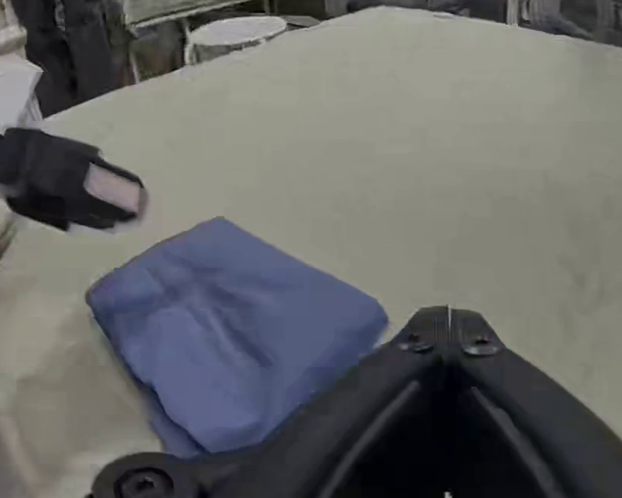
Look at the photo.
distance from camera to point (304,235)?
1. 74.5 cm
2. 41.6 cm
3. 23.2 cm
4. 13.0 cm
2.

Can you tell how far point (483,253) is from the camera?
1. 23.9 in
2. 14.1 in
2.

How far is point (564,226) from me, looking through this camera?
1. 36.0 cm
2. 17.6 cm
1.

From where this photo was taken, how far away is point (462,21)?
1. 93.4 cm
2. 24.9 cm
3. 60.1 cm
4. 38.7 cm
1.

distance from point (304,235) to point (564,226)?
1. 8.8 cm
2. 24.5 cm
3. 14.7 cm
2.

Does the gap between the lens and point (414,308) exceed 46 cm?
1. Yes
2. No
2.

